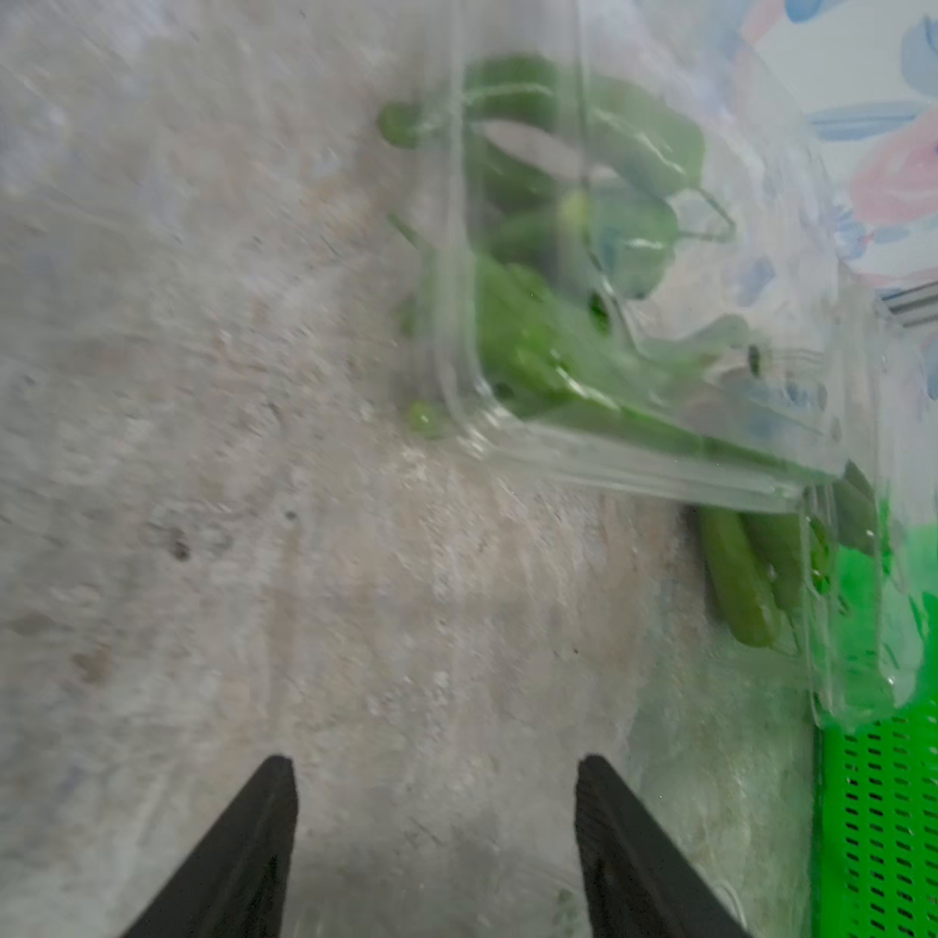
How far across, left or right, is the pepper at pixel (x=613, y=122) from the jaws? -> right 5.2 centimeters
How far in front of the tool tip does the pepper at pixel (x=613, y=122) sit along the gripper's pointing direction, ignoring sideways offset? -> 12.0 centimeters
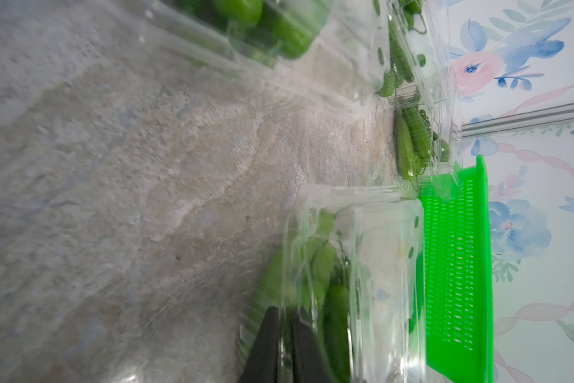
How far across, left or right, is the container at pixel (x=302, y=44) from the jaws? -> right 0.8 centimeters
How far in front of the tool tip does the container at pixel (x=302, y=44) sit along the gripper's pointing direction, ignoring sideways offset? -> 6.7 centimeters
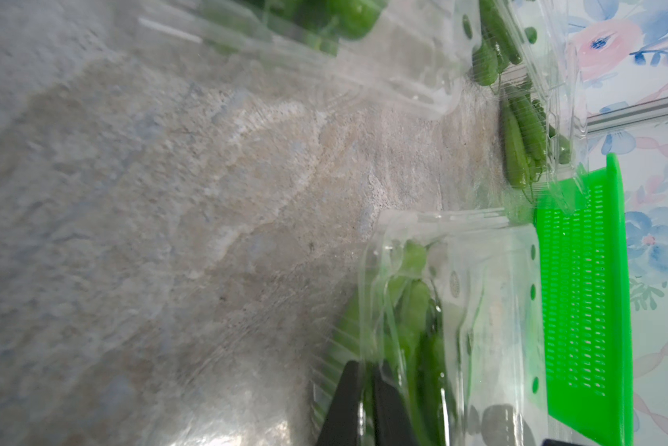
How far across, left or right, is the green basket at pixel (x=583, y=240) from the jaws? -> right 28.5 centimeters
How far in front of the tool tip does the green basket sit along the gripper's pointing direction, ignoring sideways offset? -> 23.8 centimeters
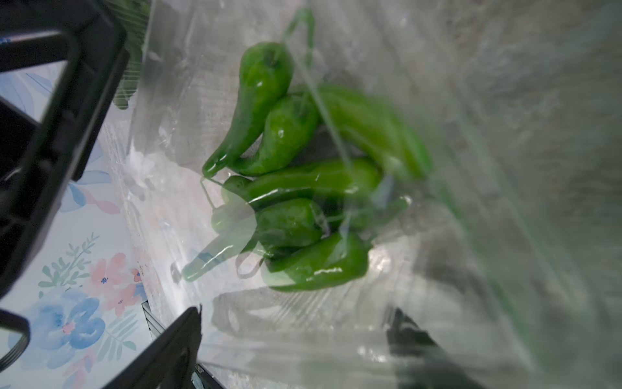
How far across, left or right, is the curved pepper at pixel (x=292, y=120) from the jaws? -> left 0.4 centimeters
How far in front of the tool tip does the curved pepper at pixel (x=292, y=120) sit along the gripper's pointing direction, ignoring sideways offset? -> 3.8 centimeters
